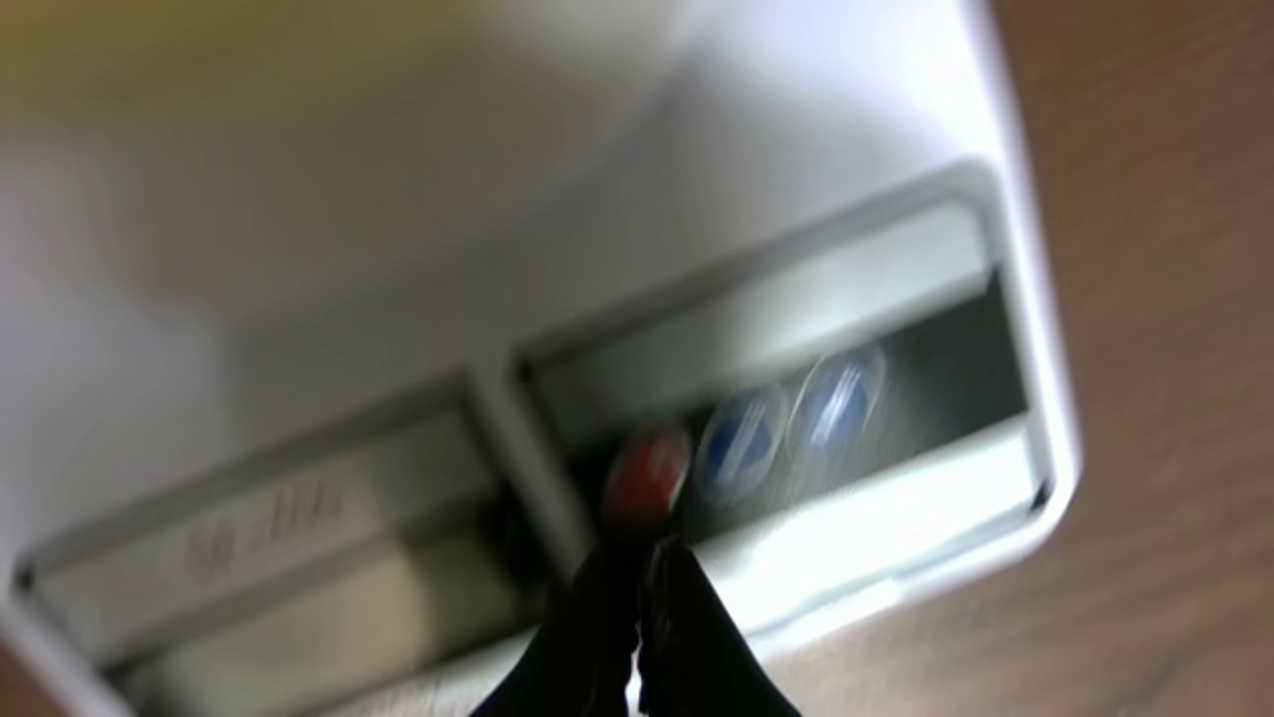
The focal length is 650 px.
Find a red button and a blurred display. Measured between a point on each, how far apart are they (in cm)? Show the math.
Red button: pixel (643, 475), depth: about 9.1 cm
Blurred display: pixel (259, 528), depth: about 8.8 cm
Difference across the image: about 5.3 cm
Depth difference = 9.1 - 8.8 = 0.3 cm
Straight-line distance = sqrt(difference across the image^2 + depth difference^2) = sqrt(5.3^2 + 0.3^2) = 5.3 cm
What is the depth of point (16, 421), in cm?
8.2
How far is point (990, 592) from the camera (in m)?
0.120
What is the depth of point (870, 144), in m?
0.084
